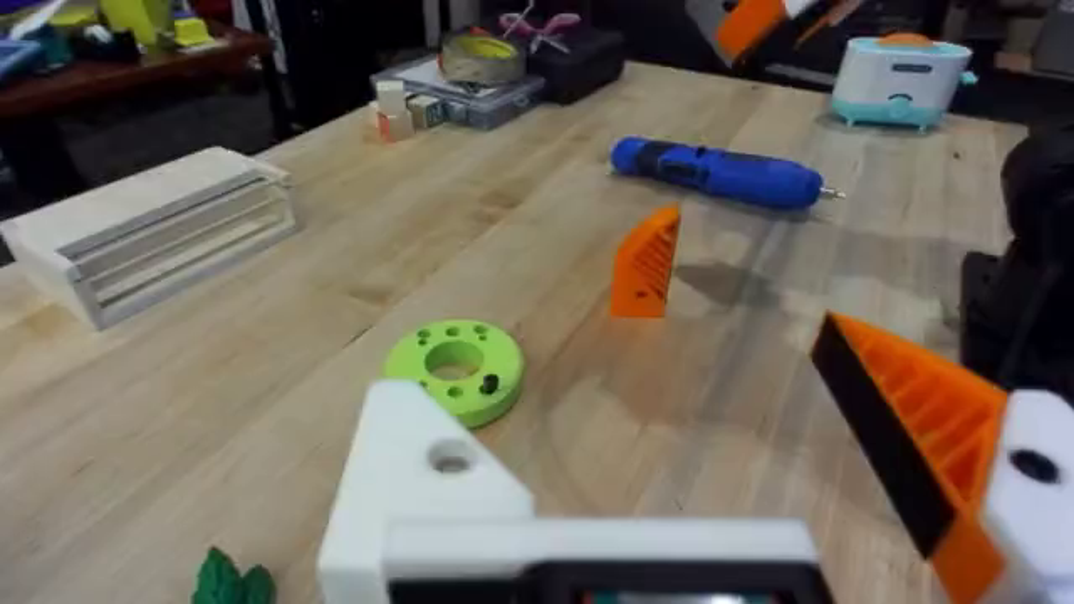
(1) Measure the blue screwdriver for me, longest side. (in millimetres)
Solution: 235
(2) How much distance separates the camera from the blue screwdriver? (in millimetres)
Solution: 567
(3) Does the blue screwdriver fit in 30mm of space side to side?
Solution: Nope.
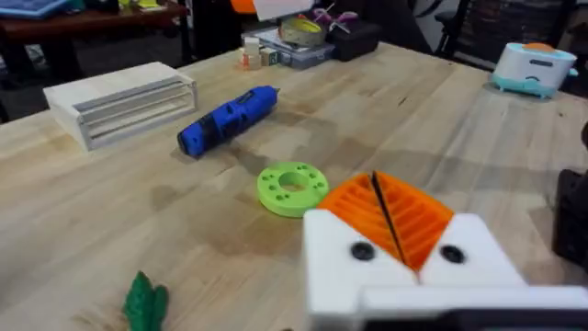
(4) How much distance separates the camera from the blue screwdriver? (in millimetres)
Solution: 491
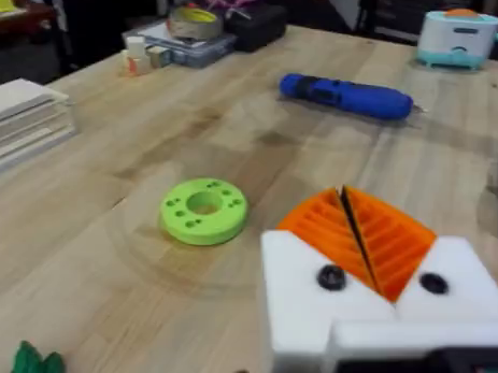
(5) How much distance separates the camera from the blue screwdriver? (in millimetres)
Solution: 574
